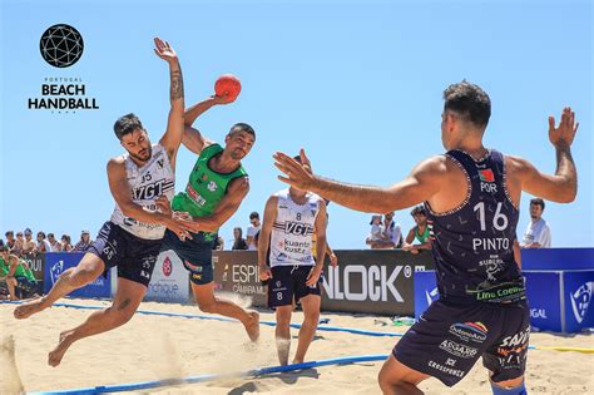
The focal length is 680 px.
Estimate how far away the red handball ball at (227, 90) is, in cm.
584.8
